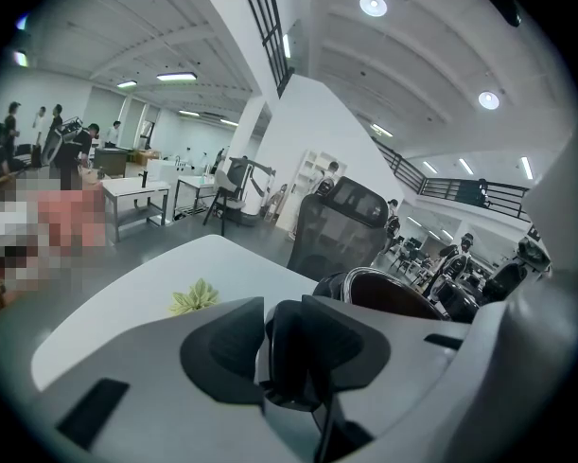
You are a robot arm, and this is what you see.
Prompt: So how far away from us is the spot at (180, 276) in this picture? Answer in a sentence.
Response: From where the picture was taken, the spot at (180, 276) is about 1.0 ft away.

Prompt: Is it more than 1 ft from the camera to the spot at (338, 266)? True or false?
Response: true

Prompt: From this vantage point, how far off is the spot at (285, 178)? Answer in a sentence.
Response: From the viewpoint of this photo, the spot at (285, 178) is 10.9 ft away.

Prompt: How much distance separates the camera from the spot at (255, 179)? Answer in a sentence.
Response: The distance between the lens and the spot at (255, 179) is 7.3 ft.

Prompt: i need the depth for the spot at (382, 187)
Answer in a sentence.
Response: The spot at (382, 187) lies at roughly 10.8 ft from the camera.

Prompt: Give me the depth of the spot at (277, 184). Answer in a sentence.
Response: From where the picture was taken, the spot at (277, 184) is about 11.1 ft away.

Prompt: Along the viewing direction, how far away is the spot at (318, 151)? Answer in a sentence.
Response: Along the camera's viewing axis, the spot at (318, 151) is 10.2 ft out.

